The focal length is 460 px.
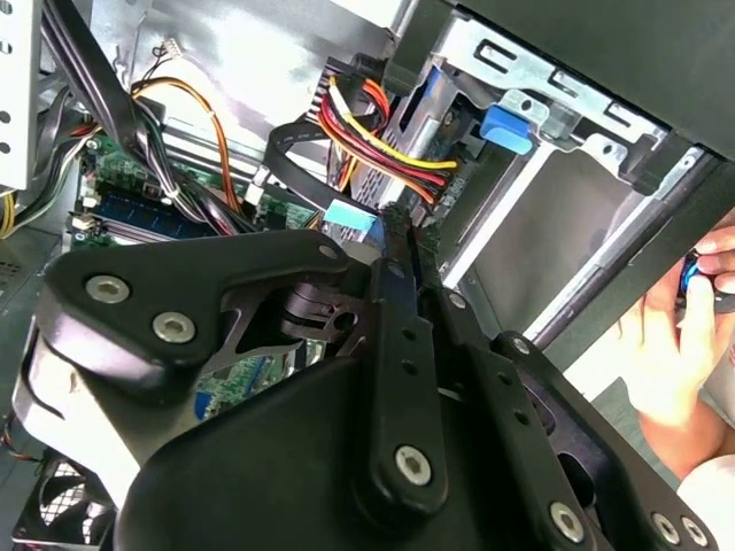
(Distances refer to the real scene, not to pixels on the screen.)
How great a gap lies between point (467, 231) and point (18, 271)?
0.285m

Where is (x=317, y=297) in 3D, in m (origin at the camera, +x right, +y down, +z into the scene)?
(-0.011, 0.006, 0.108)

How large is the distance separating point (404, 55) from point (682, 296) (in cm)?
36.1

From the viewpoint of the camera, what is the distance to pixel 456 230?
177mm

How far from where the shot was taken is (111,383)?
0.068 metres

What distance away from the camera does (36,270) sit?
0.296m

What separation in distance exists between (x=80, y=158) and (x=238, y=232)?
0.399 feet

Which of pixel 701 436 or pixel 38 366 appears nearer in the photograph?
pixel 38 366

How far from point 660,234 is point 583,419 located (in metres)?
0.095

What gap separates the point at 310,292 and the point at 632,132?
11.3 centimetres

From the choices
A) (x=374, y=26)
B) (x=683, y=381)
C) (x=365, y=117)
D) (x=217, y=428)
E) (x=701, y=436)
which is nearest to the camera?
(x=217, y=428)

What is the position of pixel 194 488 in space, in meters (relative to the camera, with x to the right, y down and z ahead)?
(-0.020, 0.026, 0.054)

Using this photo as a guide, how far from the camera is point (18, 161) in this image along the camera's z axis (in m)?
0.138

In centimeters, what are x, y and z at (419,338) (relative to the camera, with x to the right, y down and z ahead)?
(1.1, 1.3, 9.2)

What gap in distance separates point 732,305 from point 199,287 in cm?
42.3

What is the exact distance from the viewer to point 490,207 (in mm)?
172

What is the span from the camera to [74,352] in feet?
0.219

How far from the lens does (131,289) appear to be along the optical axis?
73 mm

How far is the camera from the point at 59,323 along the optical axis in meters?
0.065

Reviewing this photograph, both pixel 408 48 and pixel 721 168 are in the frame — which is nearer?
pixel 408 48

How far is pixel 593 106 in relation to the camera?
0.134 meters

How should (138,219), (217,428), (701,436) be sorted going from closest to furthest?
(217,428) → (138,219) → (701,436)

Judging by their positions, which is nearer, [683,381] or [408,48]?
[408,48]
